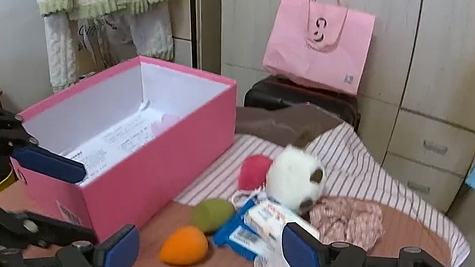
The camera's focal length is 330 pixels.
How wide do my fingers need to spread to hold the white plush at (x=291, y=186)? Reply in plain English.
It's about 70 mm across.
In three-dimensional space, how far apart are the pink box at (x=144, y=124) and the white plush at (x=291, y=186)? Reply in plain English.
Around 304 mm, point to point.
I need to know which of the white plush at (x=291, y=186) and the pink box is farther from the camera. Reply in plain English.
Probably the pink box.
